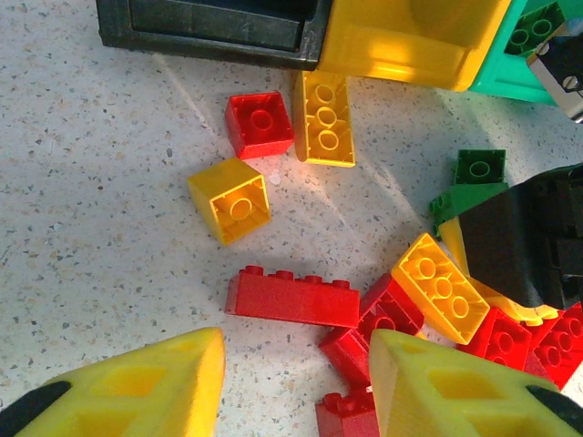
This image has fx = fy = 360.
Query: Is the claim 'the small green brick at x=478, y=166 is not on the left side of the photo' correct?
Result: yes
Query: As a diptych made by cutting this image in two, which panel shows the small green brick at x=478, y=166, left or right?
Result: right
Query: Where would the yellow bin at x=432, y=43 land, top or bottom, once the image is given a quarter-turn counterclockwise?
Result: top
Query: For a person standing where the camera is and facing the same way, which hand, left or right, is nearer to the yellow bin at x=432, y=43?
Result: right
